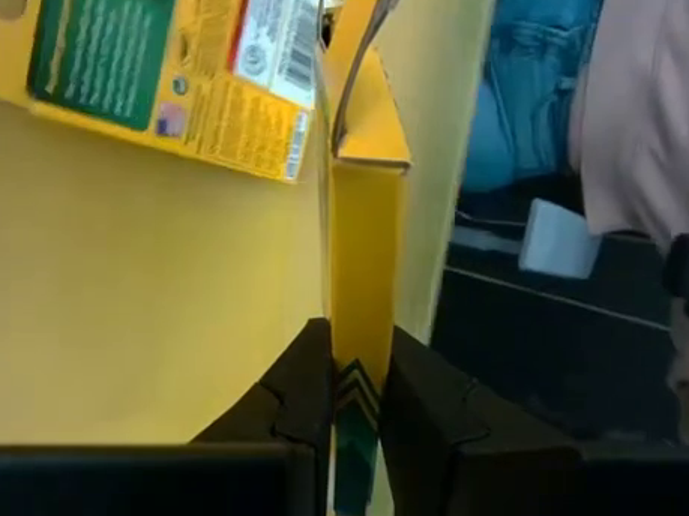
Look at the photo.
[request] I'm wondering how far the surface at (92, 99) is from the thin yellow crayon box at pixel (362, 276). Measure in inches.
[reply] Around 3.6 in
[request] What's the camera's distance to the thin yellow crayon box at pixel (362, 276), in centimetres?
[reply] Around 7.3 cm
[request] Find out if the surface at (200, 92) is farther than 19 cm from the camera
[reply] No
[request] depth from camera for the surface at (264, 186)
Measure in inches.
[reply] Around 8.0 in
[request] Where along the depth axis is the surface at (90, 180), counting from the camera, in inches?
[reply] Around 5.8 in
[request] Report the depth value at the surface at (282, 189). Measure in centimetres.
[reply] Around 21.1 cm
